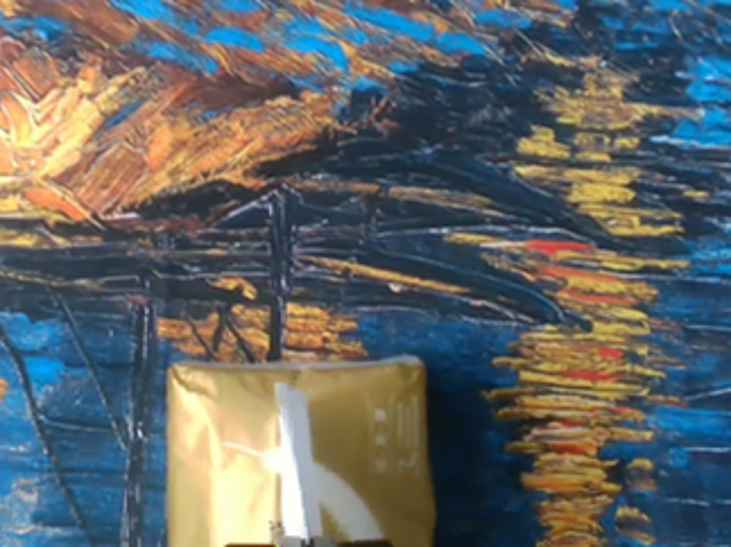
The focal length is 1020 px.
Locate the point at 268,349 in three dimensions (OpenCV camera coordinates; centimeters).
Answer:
(-3.8, 2.9, 39.4)

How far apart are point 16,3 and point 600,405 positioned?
278mm

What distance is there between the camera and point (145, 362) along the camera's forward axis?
39.2 cm

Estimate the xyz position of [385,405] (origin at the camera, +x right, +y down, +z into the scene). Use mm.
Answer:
(6, 37, 288)

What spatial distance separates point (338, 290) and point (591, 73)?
0.131 metres

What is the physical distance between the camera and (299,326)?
39.5 cm

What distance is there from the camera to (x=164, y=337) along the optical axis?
0.393 meters

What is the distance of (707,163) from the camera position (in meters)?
0.402

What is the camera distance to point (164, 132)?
0.400 meters

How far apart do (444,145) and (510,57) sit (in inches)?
1.72

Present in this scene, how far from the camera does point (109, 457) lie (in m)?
0.389

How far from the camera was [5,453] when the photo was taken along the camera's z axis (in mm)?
388

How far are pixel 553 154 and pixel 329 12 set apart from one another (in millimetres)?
105

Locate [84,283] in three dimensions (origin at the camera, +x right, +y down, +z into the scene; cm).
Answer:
(-10.9, 0.4, 39.4)

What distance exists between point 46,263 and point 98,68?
80 millimetres

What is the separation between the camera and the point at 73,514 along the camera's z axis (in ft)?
1.269

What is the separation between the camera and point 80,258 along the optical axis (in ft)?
1.297

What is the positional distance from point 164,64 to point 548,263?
0.170 meters
